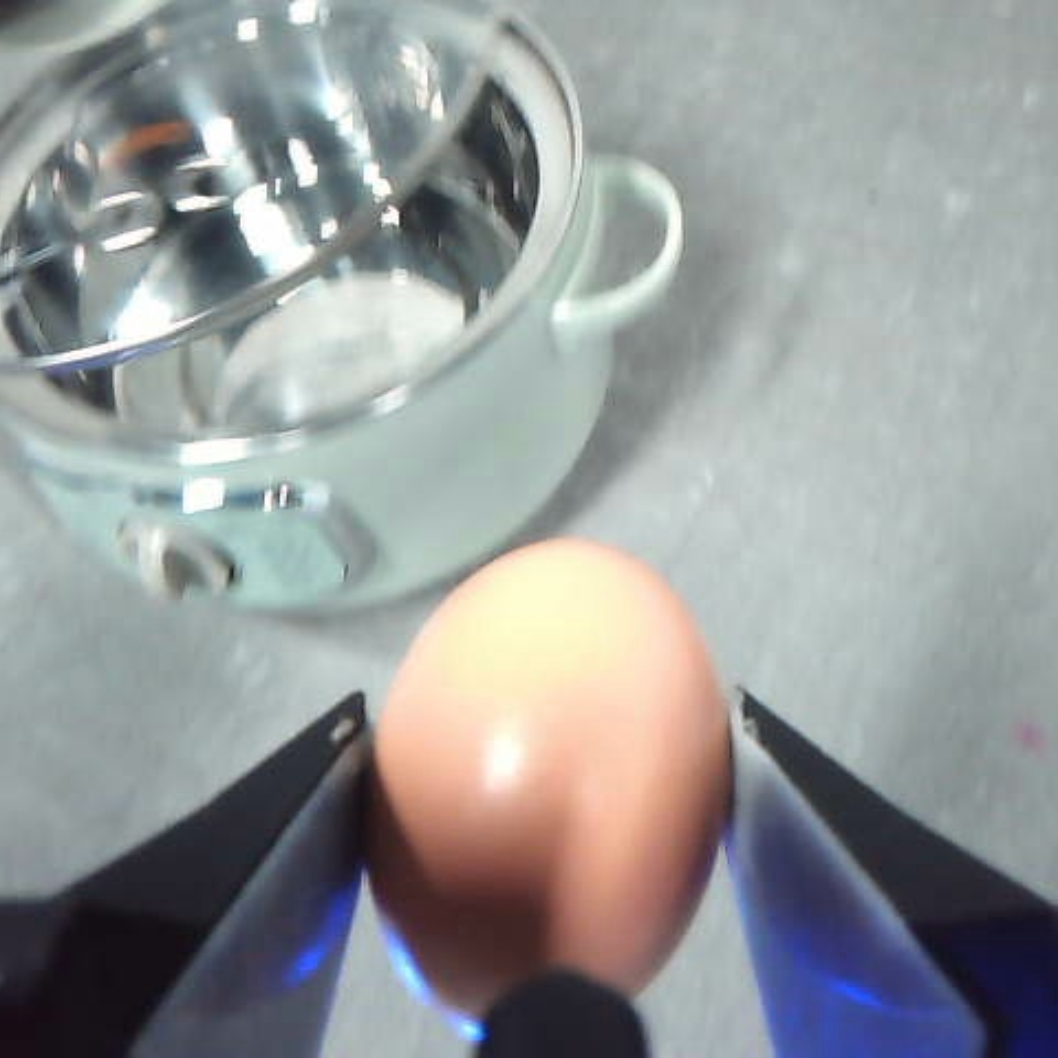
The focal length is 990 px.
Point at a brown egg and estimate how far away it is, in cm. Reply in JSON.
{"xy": [552, 750], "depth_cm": 9.9}
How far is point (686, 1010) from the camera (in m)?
0.341
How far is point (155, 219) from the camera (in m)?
0.443
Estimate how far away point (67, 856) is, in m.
0.385
